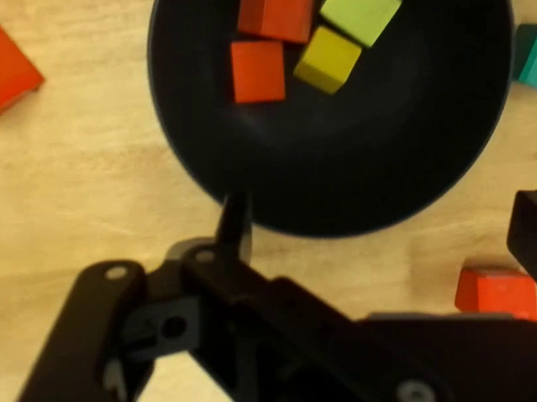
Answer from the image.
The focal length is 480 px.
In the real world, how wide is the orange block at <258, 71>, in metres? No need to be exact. 0.03 metres
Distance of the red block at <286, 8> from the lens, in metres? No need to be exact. 0.24 metres
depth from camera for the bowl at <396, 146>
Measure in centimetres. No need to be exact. 28 centimetres
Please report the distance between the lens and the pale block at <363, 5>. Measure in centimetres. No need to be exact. 24 centimetres
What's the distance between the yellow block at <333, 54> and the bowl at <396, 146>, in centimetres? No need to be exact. 7 centimetres
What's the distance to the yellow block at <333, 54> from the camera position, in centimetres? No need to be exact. 26 centimetres
